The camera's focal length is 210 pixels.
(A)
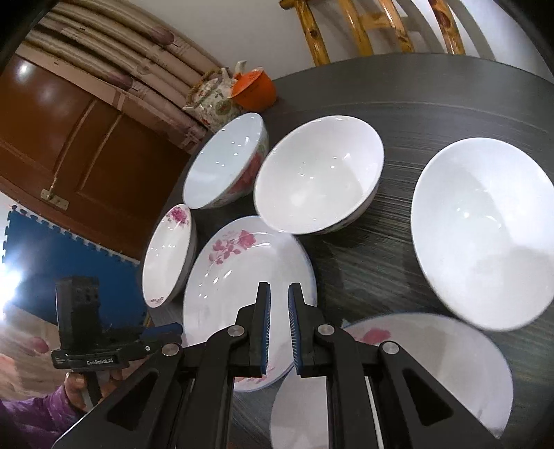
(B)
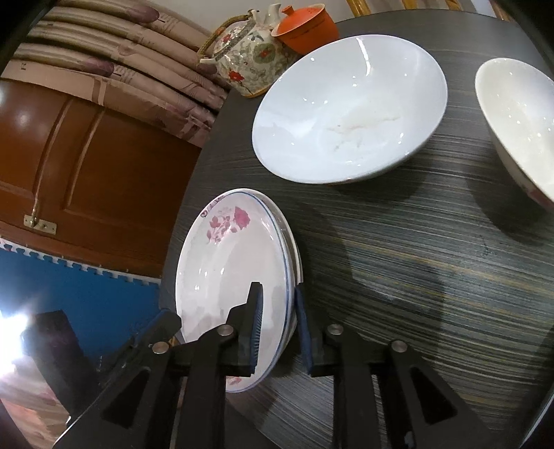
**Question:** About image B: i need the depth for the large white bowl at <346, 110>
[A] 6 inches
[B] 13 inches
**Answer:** [A]

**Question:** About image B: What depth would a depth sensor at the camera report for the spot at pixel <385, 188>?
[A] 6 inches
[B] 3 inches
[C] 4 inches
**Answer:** [A]

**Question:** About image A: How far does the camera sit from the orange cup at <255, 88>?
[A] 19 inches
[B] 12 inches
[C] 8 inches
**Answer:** [B]

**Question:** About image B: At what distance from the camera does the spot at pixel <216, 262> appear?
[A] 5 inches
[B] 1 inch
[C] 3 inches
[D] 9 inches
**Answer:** [D]

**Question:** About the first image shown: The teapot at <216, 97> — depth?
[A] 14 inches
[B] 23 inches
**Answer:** [A]

